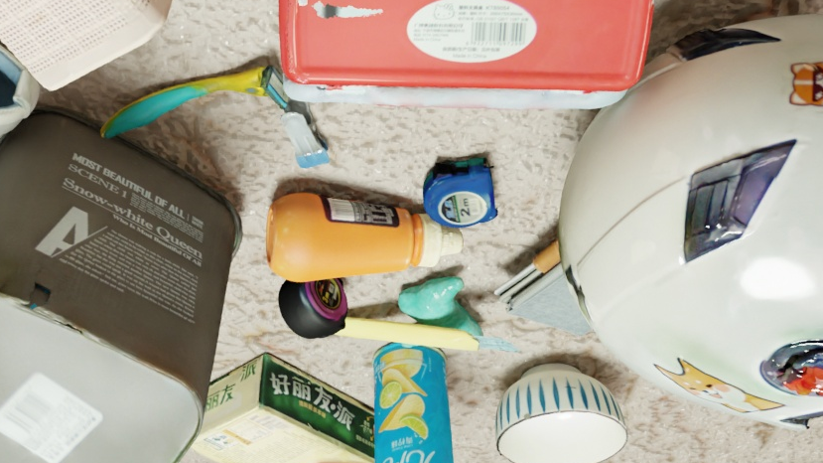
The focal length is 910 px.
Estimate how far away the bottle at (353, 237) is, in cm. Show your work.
Edge pixels: (266, 237), (462, 237)
Real size parallel to the image plane ≈ 14.8 cm
Size in pixels = 462 − 266 = 196 px
Depth = focal length × real size / size in pixels = 910 × 14.8 / 196 = 68.7 cm
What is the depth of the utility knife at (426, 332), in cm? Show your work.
Edge pixels: (340, 329), (517, 349)
Real size parallel to the image plane ≈ 15.1 cm
Size in pixels = √((517 − 340)² + (349 − 329)²) = 178 px
Depth = focal length × real size / size in pixels = 910 × 15.1 / 178 = 77.2 cm
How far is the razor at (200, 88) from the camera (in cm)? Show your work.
Edge pixels: (101, 128), (286, 96)
Real size parallel to the image plane ≈ 12.7 cm
Size in pixels = √((286 − 101)² + (128 − 96)²) = 188 px
Depth = focal length × real size / size in pixels = 910 × 12.7 / 188 = 61.5 cm
